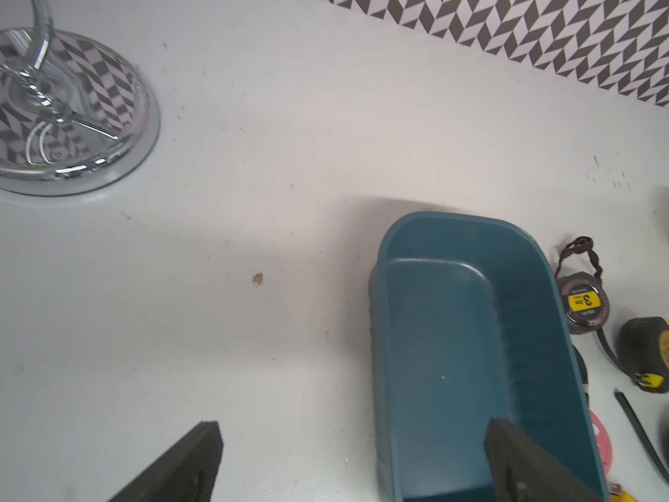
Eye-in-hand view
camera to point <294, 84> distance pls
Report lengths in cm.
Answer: Approximately 35.5 cm
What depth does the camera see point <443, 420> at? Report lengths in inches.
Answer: Approximately 9.6 in
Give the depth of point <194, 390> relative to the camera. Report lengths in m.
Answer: Approximately 0.213 m
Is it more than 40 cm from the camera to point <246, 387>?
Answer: No
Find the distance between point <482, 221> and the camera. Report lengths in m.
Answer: Approximately 0.264 m
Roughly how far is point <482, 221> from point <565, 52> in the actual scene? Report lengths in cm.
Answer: Approximately 44.4 cm
